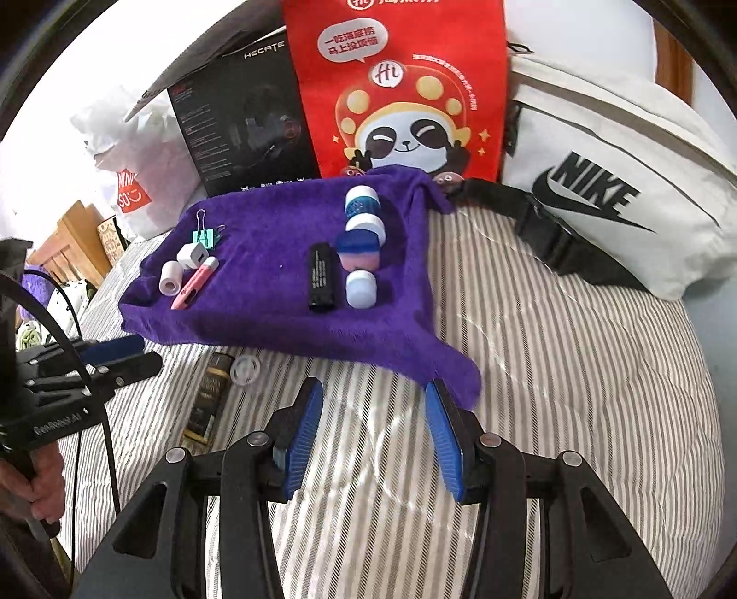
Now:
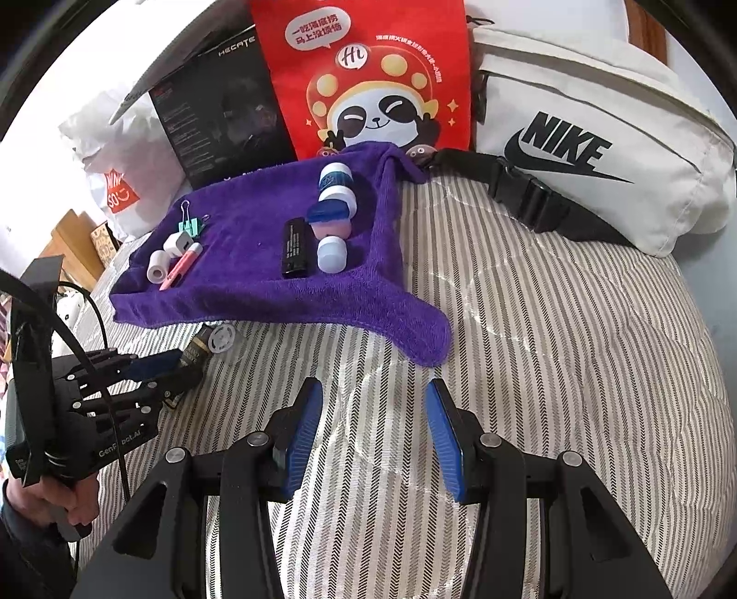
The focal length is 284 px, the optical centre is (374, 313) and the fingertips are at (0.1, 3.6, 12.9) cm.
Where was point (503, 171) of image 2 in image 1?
[532, 211]
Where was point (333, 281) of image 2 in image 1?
[364, 322]
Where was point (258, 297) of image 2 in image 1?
[280, 326]
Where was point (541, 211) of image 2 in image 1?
[566, 256]
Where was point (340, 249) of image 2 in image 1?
[370, 286]
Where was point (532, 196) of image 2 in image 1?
[559, 240]
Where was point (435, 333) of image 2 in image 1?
[467, 384]
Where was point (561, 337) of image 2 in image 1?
[577, 386]
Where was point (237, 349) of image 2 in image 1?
[261, 381]
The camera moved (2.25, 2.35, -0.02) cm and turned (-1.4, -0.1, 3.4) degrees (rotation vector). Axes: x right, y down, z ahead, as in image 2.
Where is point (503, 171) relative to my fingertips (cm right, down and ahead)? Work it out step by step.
In image 1: (532, 211)
Lens distortion: too large to triangulate
Depth: about 23.0 cm
Right of the camera: about 12.5 cm
Down from the camera: about -13.8 cm
From the fingertips = (right, down, depth) - fingertips = (12.5, -13.8, 23.0) - (0.1, 3.6, 12.9) = (12.4, -17.4, 10.1) cm
Between the fingers? no
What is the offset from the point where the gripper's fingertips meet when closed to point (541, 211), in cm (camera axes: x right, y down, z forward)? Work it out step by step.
In image 1: (566, 256)
Lens distortion: too large to triangulate
Depth: about 20.9 cm
Right of the camera: about 14.9 cm
Down from the camera: about -9.0 cm
From the fingertips = (right, down, depth) - fingertips = (14.9, -9.0, 20.9) - (0.1, 3.6, 12.9) = (14.8, -12.6, 8.0) cm
Between the fingers? no
